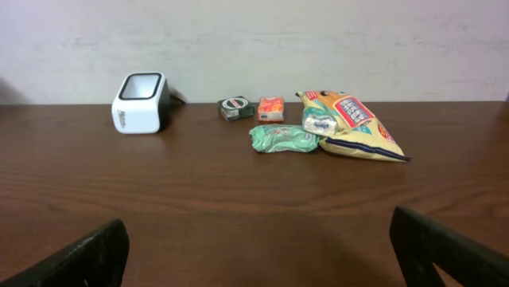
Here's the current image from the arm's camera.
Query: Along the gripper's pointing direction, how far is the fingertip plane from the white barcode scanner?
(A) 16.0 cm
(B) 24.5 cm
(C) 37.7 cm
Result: C
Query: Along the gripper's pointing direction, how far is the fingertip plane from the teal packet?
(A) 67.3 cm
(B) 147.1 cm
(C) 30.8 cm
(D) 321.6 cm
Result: C
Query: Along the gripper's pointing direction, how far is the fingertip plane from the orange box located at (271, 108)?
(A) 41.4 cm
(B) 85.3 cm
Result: A
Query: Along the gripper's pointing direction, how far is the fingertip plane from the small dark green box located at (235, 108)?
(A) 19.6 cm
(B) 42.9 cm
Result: B
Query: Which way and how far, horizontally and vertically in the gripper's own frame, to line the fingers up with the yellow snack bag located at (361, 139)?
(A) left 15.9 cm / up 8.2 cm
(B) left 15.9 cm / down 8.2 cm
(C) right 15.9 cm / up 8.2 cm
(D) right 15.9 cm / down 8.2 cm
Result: D
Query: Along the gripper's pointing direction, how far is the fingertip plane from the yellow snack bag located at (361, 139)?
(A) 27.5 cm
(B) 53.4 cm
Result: A
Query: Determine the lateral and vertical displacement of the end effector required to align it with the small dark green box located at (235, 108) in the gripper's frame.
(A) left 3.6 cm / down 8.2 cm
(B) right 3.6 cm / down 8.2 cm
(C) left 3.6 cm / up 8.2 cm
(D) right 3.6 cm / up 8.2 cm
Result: A
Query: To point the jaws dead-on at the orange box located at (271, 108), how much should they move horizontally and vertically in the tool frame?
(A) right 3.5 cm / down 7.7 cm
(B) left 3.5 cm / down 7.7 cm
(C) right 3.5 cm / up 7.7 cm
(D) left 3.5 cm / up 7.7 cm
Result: A
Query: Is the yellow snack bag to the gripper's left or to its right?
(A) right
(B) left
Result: A
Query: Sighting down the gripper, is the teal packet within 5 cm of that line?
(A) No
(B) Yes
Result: A
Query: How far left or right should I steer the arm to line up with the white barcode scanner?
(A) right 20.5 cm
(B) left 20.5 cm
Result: B
